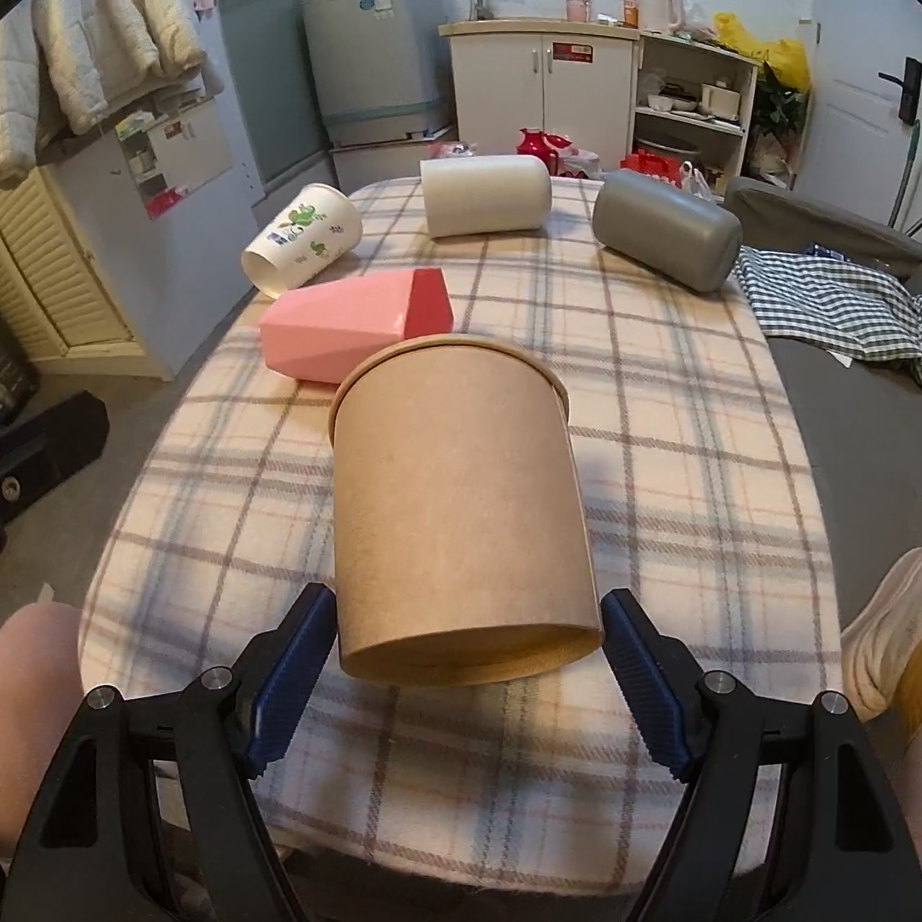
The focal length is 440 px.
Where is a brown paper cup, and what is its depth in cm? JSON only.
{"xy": [463, 558], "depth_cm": 9.4}
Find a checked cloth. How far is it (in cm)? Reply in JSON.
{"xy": [530, 782], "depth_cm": 13.1}
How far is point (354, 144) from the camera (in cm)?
145.2
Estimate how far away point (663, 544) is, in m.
0.178
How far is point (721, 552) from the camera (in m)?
0.173
